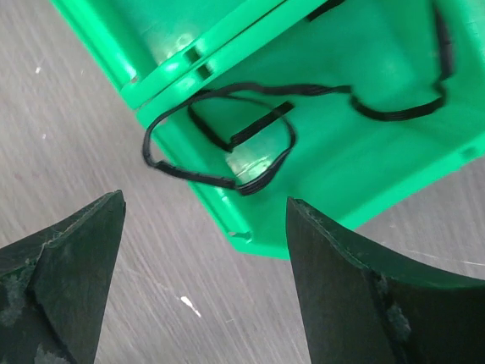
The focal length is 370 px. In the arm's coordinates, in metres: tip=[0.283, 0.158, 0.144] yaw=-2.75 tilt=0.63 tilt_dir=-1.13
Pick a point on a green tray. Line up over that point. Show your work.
Green tray: pixel (374, 178)
Where the gripper would land: (211, 150)
Error right in the image ≈ 0.096 m
Error up in the image ≈ -0.008 m
Image right, in the arm's axes = (cos(yaw), sin(yaw)) = (cos(-2.75), sin(-2.75)) = (-0.924, -0.382)
Image up, in the arm's axes = (-sin(yaw), cos(yaw)) = (0.382, -0.924)
Move = error right × image right + error up × image up = 0.096 × (-0.924, -0.382) + (-0.008) × (0.382, -0.924) = (-0.092, -0.029) m
New position = tip + move = (0.283, 0.158) + (-0.092, -0.029) = (0.191, 0.129) m
Length of the move = √((-0.092)² + (-0.029)²) = 0.096 m
Lined up before the move (within 0.02 m)? 0.096 ≥ 0.02, so no
